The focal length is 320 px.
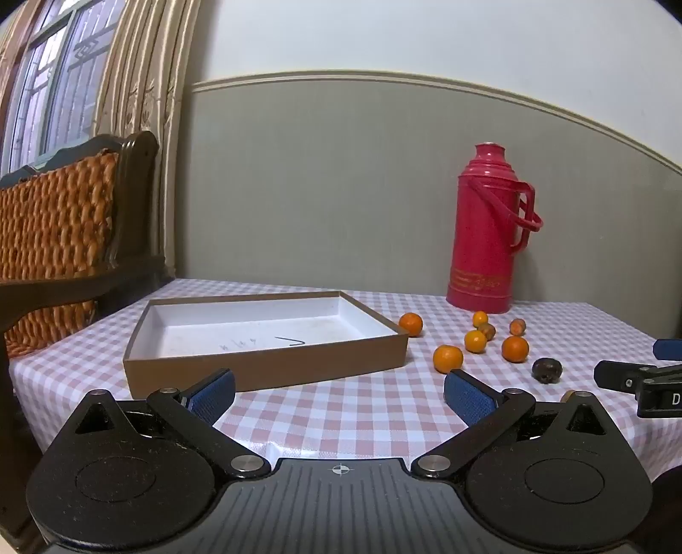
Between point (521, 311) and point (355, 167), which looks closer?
point (521, 311)

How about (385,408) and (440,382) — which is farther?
(440,382)

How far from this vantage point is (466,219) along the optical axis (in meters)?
0.630

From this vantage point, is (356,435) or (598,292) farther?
(598,292)

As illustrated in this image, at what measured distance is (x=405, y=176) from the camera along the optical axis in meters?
0.727

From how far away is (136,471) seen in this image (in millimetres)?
49

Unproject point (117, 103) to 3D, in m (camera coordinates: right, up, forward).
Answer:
(-0.645, 0.552, 0.628)

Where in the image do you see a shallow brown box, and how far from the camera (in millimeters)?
(264, 362), 315 millimeters

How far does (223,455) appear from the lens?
62 mm

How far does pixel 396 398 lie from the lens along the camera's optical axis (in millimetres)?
324

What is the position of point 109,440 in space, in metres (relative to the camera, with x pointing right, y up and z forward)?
(-0.057, -0.036, 0.057)

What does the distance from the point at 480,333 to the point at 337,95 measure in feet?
2.121

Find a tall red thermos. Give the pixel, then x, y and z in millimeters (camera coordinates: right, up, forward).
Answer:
(486, 230), at (302, 130, 601)

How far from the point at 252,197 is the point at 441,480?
2.634 feet

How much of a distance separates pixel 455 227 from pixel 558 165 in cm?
39.9

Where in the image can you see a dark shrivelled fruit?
(547, 370)

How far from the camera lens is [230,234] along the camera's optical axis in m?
0.792

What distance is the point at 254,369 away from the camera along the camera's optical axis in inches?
12.29

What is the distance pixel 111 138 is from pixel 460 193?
0.923m

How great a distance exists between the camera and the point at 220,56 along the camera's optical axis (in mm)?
693
